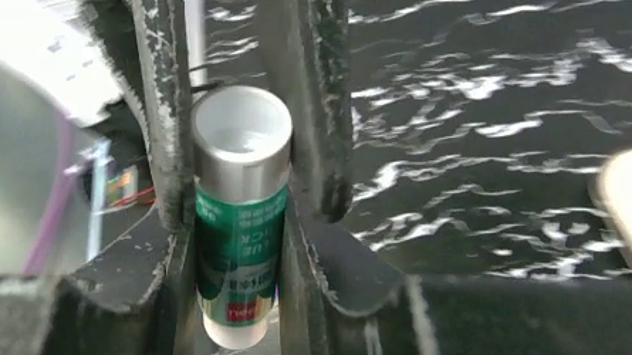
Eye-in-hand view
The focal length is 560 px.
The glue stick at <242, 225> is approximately 17 millimeters in width.
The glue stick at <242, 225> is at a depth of 105 millimeters.
